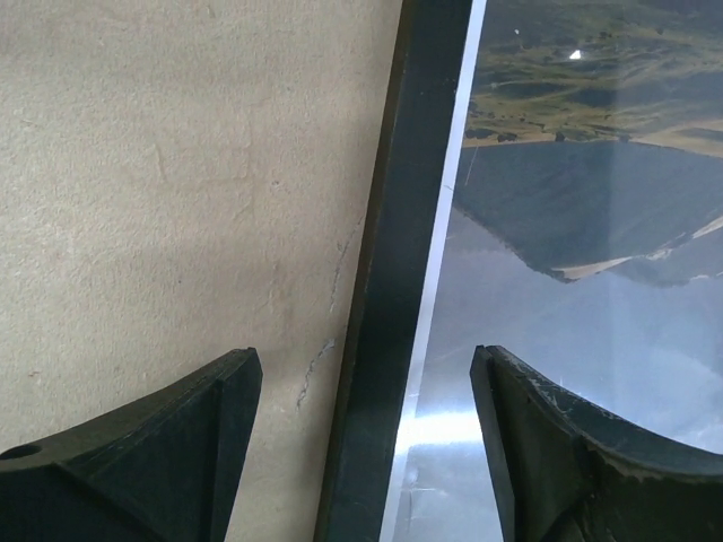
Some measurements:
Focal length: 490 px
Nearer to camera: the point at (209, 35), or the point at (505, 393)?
the point at (505, 393)

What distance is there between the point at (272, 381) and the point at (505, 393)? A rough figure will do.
9cm

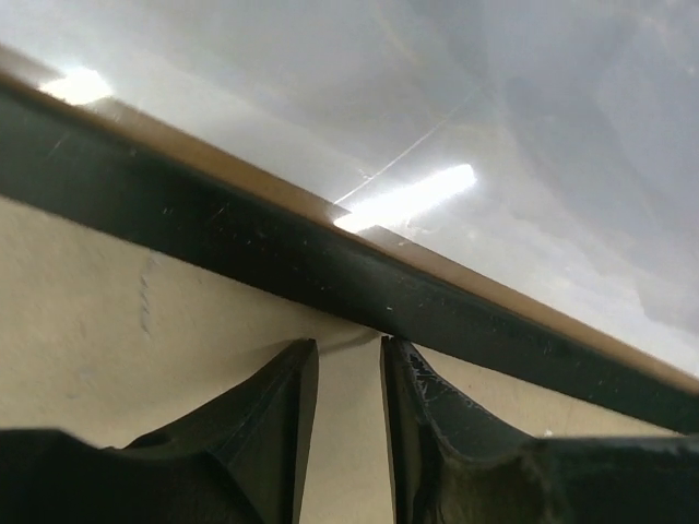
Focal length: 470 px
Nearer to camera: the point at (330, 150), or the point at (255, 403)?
the point at (255, 403)

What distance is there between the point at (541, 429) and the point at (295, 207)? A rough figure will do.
15cm

